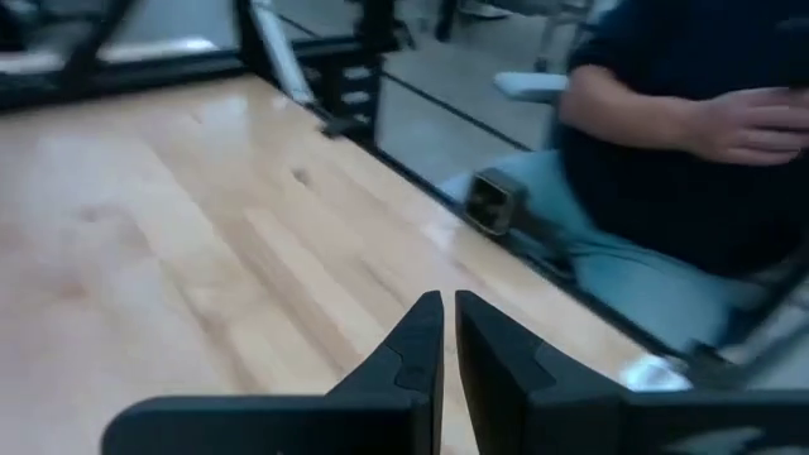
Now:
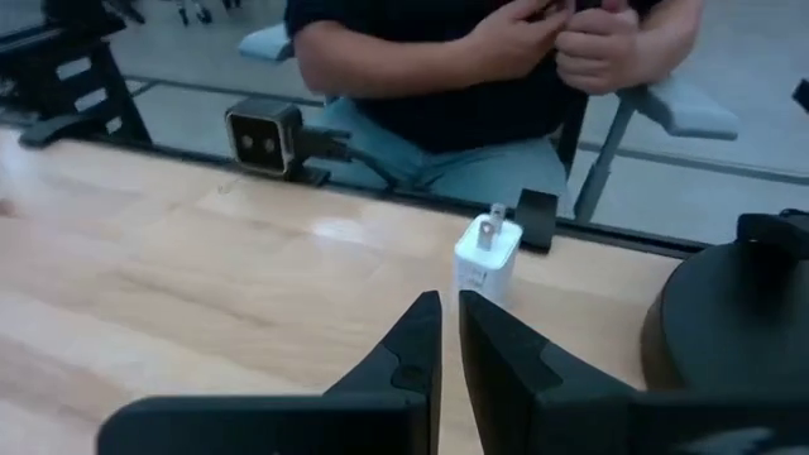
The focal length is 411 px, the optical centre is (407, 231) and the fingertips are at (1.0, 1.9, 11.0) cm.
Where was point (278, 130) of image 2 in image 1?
[505, 202]
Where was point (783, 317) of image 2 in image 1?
out of view
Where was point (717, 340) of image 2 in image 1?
out of view
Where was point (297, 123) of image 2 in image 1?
[522, 201]
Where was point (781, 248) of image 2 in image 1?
out of view
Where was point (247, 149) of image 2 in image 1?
[474, 204]
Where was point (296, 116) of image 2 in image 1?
[523, 196]
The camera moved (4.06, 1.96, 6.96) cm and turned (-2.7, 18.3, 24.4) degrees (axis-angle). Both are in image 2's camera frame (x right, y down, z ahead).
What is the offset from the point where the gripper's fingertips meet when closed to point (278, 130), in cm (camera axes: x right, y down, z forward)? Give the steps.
Same point in image 1: (505, 202)
Lens distortion: small
Corrected for the turn = (505, 202) rotated by (2.7, -18.3, -24.4) degrees = (351, 174)
Parallax in x = 351 - 278 = 73 px
Pixels from centre = 351 - 407 = -56 px
Depth = (focal length * move right - pixels from centre * move ahead) / parallax = (411 * 4.06 - (-56) * 6.96) / 73 = (1668.66 - (-389.76)) / 73 = 2058.42 / 73 = 28.2 cm
Right of the camera = (x - centre x) * depth / focal length = (278 - 407) * 28.2 / 411 = -8.9 cm
Down from the camera = (y - centre y) * depth / focal length = (130 - 231) * 28.2 / 411 = -6.9 cm
From the fingertips = (right, down, depth) - fingertips = (-8.9, -6.9, 28.2) - (1.0, 1.9, 11.0) = (-9.9, -8.8, 17.2) cm
Would closing now pinch that exact spot? no
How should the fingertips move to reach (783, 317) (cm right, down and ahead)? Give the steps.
Same point in image 1: out of view, so can't triangulate
Depth by eye ≈ 17.6 cm
Right of the camera ≈ 16.3 cm
Down from the camera ≈ 3.7 cm
From the fingertips = (right, down, depth) - fingertips = (16.3, 3.7, 17.6) - (1.0, 1.9, 11.0) = (15.3, 1.8, 6.6) cm
Would closing now pinch that exact spot? no
